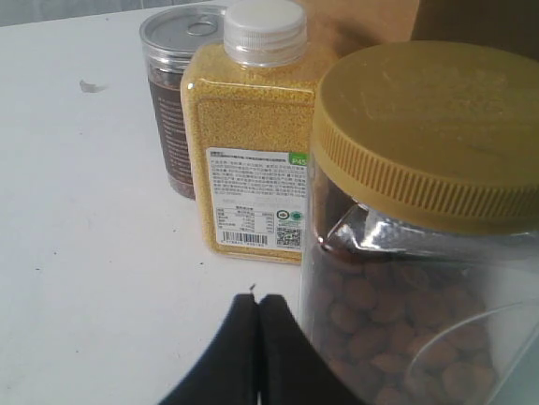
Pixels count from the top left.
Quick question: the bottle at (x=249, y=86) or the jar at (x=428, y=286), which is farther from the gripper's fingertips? The bottle
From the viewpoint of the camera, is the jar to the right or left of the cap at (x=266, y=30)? Right
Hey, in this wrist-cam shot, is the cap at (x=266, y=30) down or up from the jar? Up
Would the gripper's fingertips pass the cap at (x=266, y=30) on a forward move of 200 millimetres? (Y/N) Y
